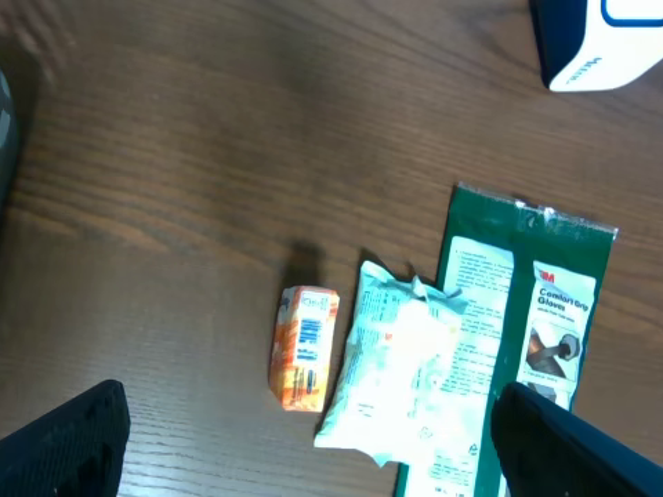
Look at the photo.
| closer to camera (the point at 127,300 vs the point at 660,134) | the point at 127,300 |
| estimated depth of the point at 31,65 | 30 cm |
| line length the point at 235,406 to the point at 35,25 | 30 cm |
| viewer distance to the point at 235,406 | 31 cm |
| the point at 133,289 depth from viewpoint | 30 cm |
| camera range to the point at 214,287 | 31 cm |
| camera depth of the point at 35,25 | 30 cm |
